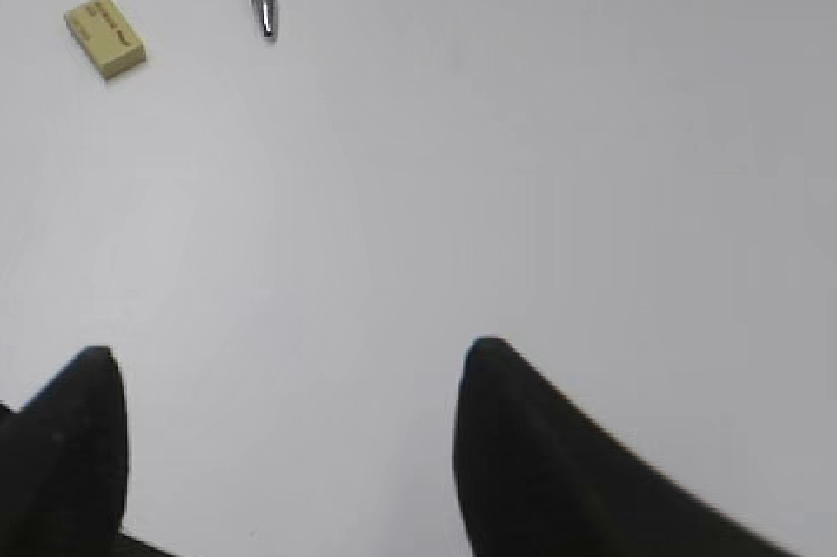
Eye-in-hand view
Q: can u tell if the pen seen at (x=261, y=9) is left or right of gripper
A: left
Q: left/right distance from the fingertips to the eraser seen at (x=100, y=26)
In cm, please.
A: left 7.9 cm
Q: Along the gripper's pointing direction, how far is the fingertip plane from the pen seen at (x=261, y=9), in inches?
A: 11.2 in
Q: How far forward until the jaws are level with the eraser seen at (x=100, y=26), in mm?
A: 268 mm
